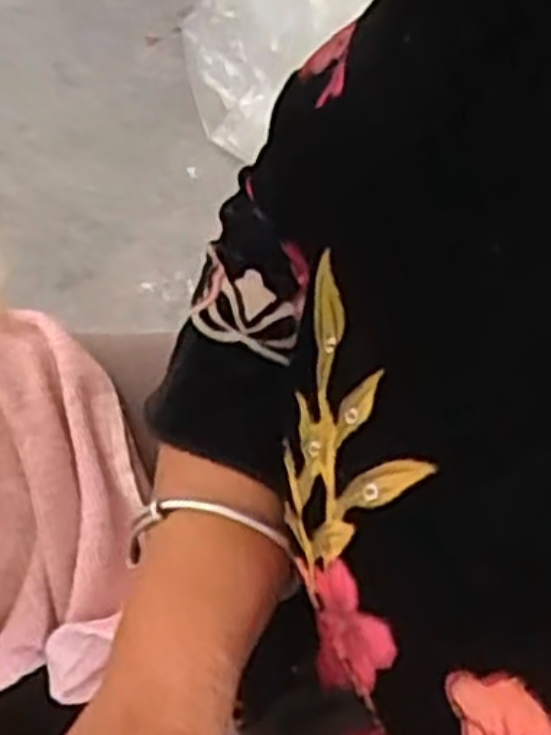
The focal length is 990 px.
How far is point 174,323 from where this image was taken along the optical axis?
1.03 metres

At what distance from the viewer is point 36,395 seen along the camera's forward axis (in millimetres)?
441

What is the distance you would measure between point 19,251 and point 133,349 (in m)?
0.61

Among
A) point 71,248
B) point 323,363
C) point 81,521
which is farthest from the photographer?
point 71,248

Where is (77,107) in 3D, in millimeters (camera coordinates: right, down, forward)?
(-240, -314, 1164)

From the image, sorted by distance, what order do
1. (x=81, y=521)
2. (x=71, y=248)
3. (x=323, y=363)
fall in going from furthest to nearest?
(x=71, y=248), (x=81, y=521), (x=323, y=363)

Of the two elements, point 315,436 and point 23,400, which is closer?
point 315,436

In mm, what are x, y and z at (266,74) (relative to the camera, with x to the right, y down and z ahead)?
(-10, -299, 986)

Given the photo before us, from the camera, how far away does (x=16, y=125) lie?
113.3cm

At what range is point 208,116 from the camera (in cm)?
116.6

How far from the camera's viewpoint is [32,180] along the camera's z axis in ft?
3.63

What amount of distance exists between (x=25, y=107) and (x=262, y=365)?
2.946ft

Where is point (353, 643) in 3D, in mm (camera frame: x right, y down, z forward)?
(21, 74, 273)

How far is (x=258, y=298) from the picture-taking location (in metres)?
0.37

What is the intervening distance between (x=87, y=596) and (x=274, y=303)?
6.25 inches

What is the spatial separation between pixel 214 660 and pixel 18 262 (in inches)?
31.54

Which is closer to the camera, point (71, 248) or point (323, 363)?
point (323, 363)

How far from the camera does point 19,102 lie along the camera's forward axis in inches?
45.29

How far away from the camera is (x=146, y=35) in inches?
48.70

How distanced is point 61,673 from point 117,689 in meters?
0.16

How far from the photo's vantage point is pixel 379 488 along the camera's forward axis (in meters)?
0.26

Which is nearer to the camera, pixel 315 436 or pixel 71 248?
pixel 315 436

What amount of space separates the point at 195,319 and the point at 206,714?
147 mm
